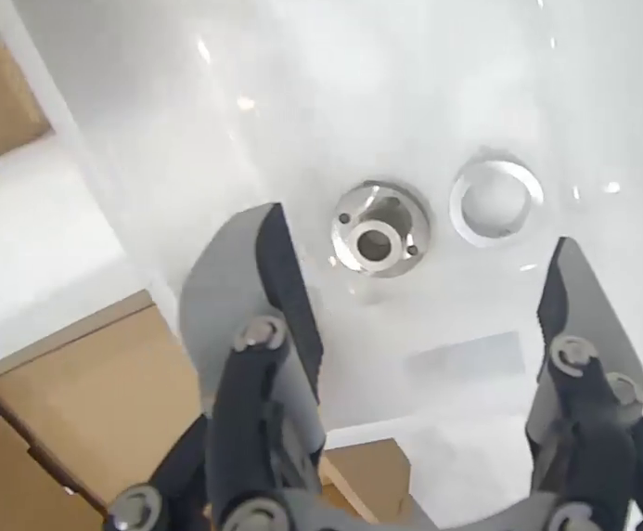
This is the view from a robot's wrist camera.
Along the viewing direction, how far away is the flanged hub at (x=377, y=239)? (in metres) That's 0.245 m.
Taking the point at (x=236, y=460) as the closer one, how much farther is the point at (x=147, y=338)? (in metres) It's 0.256 m farther away.
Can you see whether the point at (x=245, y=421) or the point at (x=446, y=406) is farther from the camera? The point at (x=446, y=406) is further.
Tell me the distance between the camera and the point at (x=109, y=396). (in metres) Estimated at 0.367 m.
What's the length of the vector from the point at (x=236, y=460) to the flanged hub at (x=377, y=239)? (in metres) Around 0.181 m, point to point.
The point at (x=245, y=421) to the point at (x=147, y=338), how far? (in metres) approx 0.273 m
